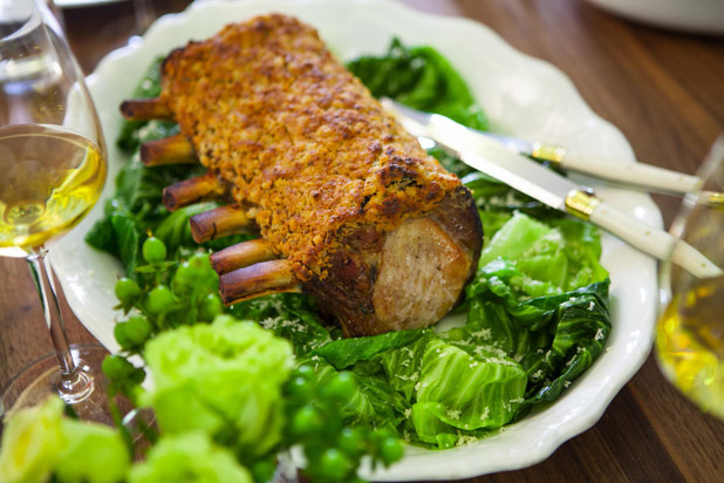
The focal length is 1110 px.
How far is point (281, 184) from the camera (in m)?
0.74
